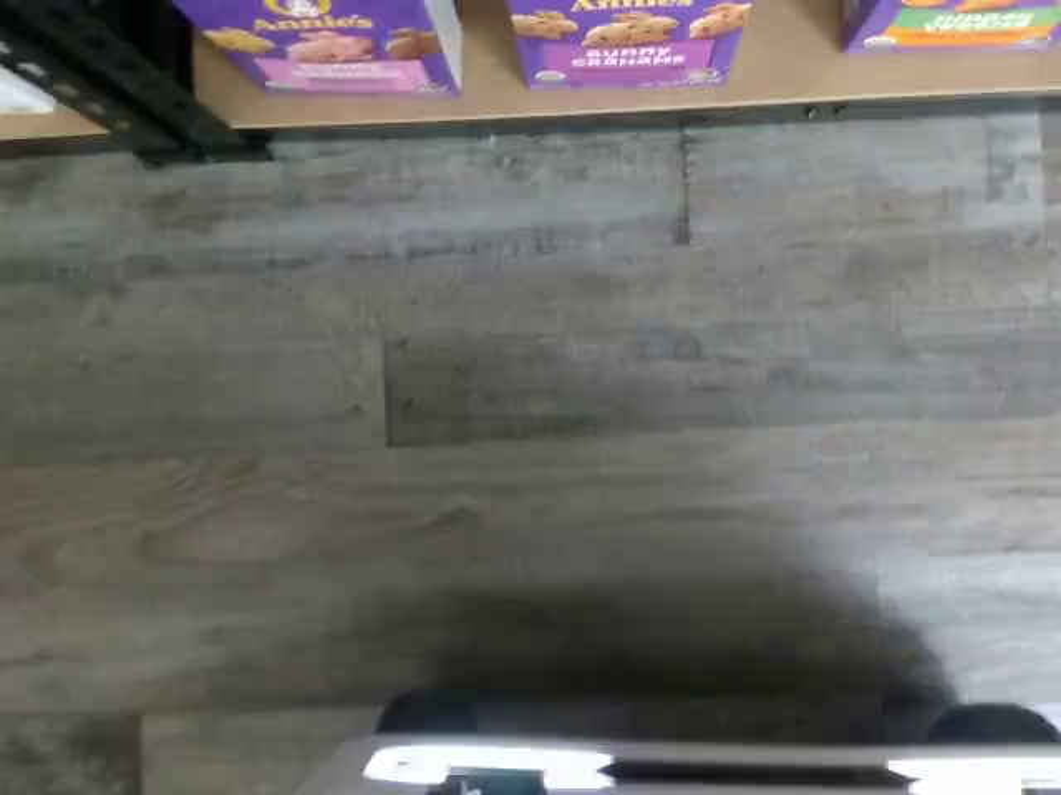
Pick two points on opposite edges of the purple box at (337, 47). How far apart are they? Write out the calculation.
Real span ≈ 14.9 cm
Opposite edges: (219, 47), (460, 47)
Span in pixels = 460 - 219 = 241 px
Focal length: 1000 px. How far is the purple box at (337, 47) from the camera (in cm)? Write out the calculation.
Distance = focal length · real span / span in pixels = 1000 · 14.9 / 241 = 61.8 cm
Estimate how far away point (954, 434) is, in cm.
74.7
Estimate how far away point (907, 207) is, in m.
0.76
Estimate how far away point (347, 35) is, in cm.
58.4
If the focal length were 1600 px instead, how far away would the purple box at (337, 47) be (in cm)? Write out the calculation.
Distance = focal length · real span / span in pixels = 1600 · 14.9 / 241 = 98.9 cm
